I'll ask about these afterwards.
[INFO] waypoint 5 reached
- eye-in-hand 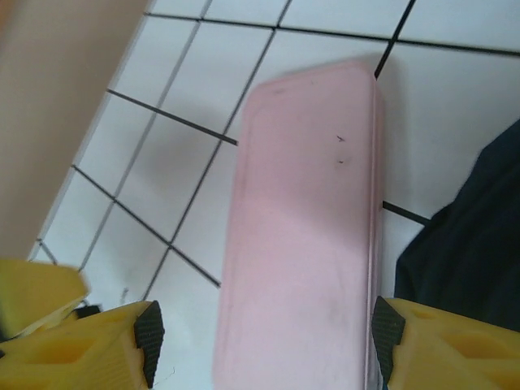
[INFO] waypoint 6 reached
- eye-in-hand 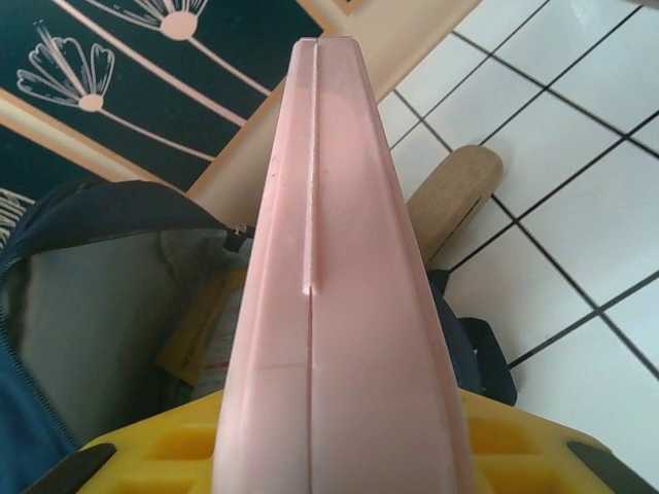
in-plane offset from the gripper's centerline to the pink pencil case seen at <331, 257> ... Left by 0.2 cm / up by 3.9 cm
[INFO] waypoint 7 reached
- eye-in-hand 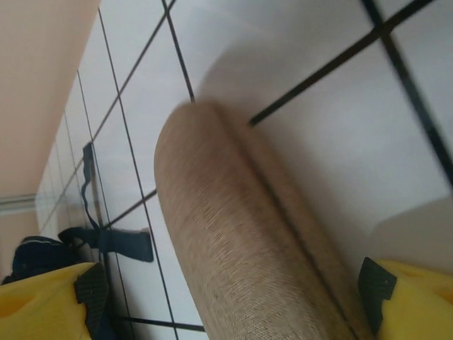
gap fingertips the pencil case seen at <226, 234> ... 1.8 cm
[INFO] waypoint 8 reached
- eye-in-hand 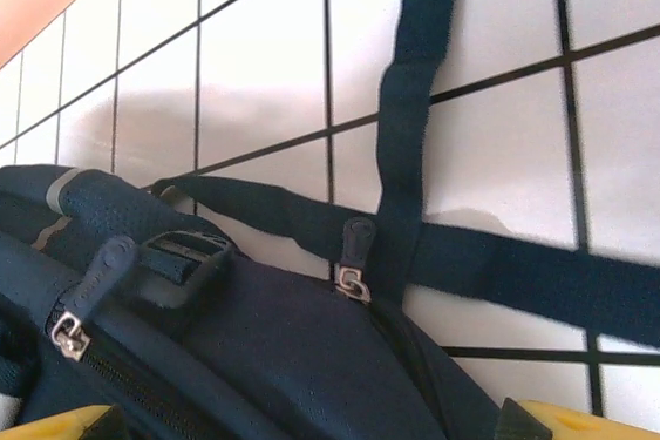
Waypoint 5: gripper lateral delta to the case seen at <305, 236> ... Right by 2.2 cm
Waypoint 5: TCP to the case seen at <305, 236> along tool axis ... 7.9 cm
